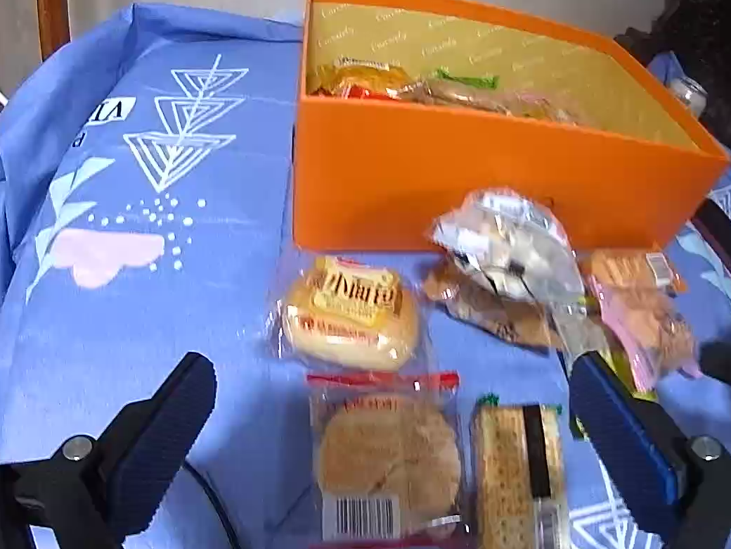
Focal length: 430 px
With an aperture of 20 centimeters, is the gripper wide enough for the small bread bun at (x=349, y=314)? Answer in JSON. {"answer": true}
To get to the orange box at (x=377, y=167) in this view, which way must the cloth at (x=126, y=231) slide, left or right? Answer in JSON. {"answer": "right"}
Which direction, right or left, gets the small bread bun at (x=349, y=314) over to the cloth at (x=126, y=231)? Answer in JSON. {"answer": "left"}
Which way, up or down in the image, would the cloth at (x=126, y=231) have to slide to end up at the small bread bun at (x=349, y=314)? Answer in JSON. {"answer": "down"}
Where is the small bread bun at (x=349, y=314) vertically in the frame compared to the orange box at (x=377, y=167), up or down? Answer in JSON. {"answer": "down"}
